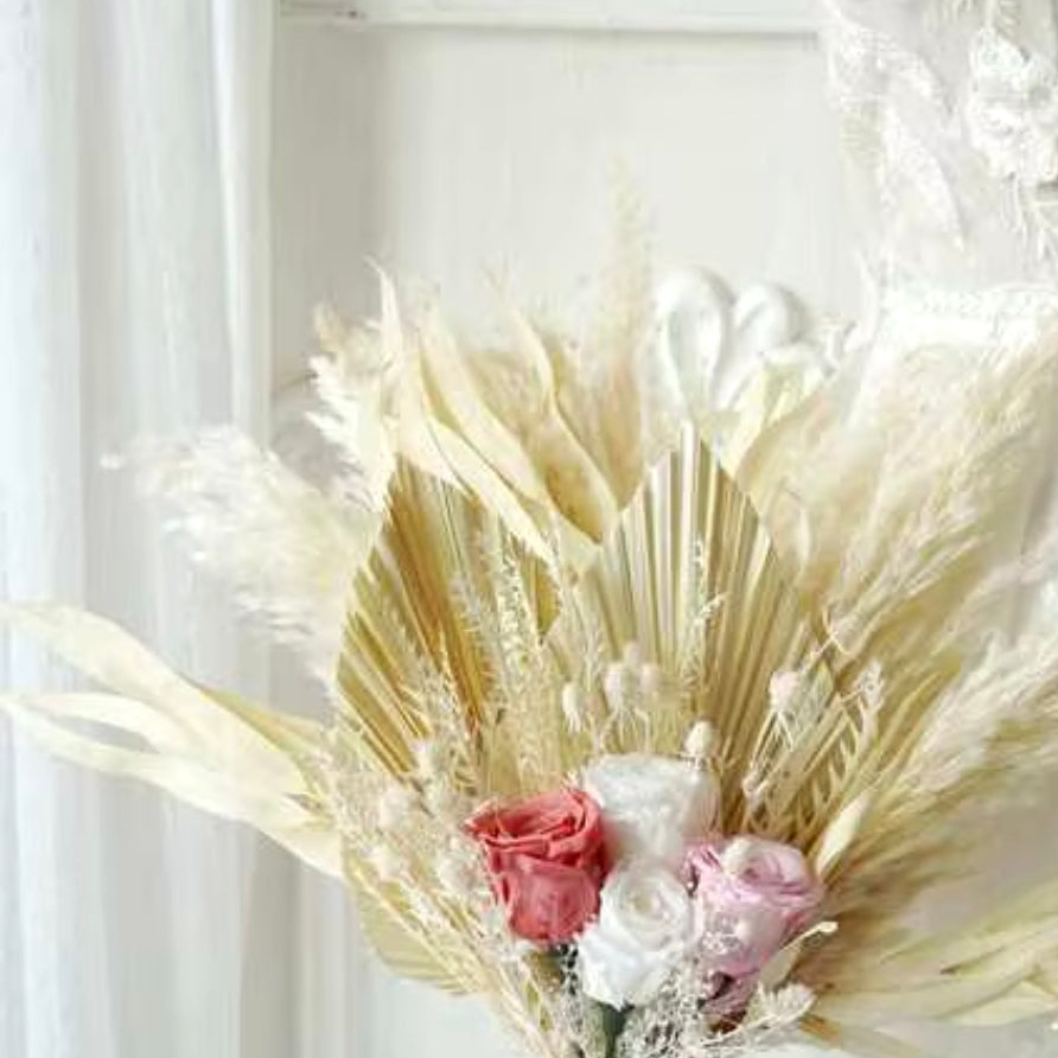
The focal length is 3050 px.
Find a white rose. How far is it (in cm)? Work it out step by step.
Pixel: (651, 805)
Endpoints: (582, 786), (715, 820)
Span in pixels = √((715 - 582)² + (820 - 786)²) = 137 px
Real span ≈ 5.0 cm
Depth = focal length · real span / span in pixels = 3050 · 5.0 / 137 = 111.3 cm
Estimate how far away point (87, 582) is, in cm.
138.5
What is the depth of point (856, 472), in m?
1.205
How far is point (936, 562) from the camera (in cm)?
117.4
